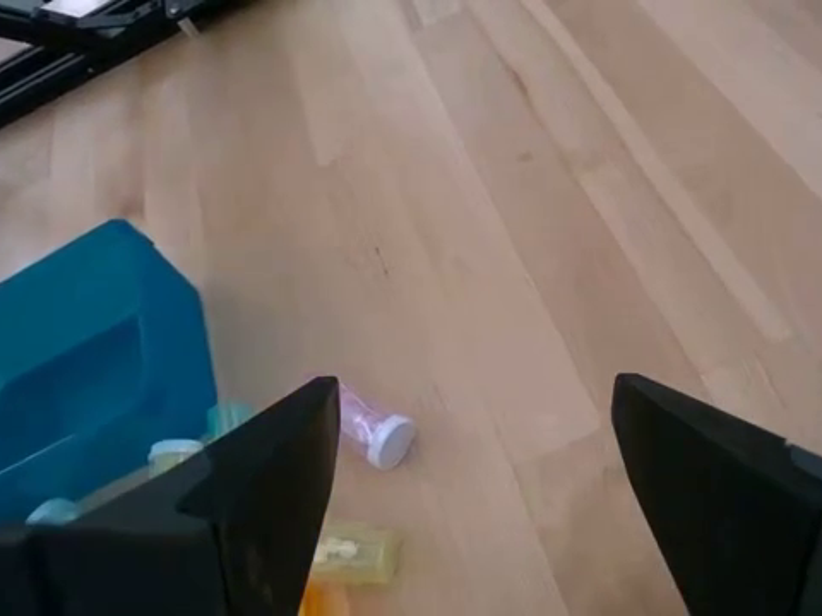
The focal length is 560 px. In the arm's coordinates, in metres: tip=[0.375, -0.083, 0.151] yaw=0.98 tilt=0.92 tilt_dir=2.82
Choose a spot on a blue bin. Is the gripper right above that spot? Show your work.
Blue bin: at (53, 375)
Spot straight below the gripper: (576, 522)
Error right in the picture ≈ -0.333 m
Error up in the picture ≈ 0.105 m
Picture right, in the arm's axes = (cos(yaw), sin(yaw)) = (cos(0.98), sin(0.98)) = (0.557, 0.830)
Picture up, in the arm's axes = (-sin(yaw), cos(yaw)) = (-0.830, 0.557)
Move = error right · picture right + error up · picture up = -0.333 · (0.557, 0.830) + 0.105 · (-0.830, 0.557) = (-0.273, -0.218) m
Goal = tip + move = (0.375, -0.083) + (-0.273, -0.218) = (0.102, -0.301) m
Length of the move = √((-0.273)² + (-0.218)²) = 0.349 m
Lined up (within 0.02 m)? 0.349 ≥ 0.02, so no
